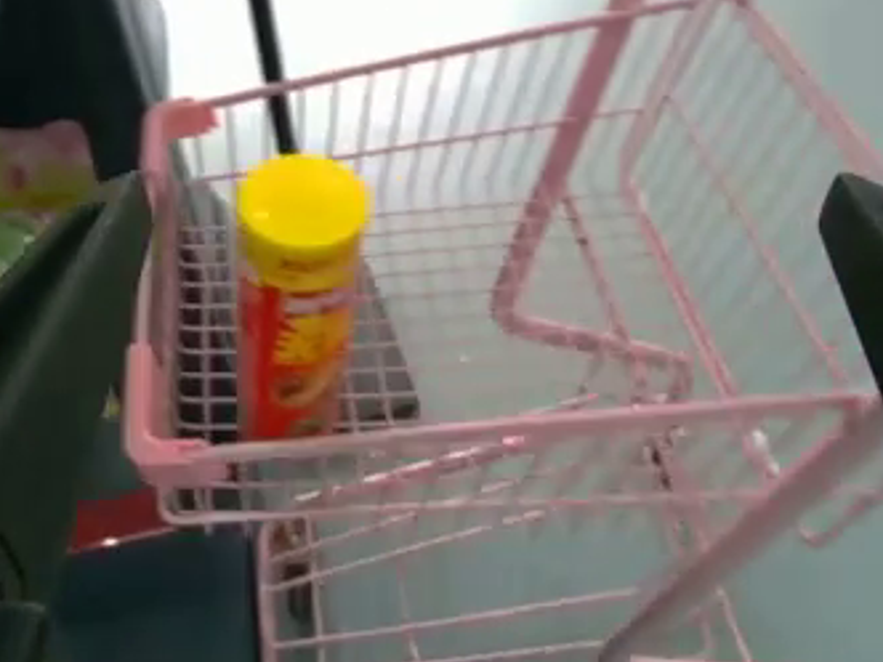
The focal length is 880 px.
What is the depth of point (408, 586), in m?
1.093
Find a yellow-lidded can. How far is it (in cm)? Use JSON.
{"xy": [301, 198], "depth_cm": 45.4}
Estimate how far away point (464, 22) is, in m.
2.076
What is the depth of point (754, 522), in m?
0.512
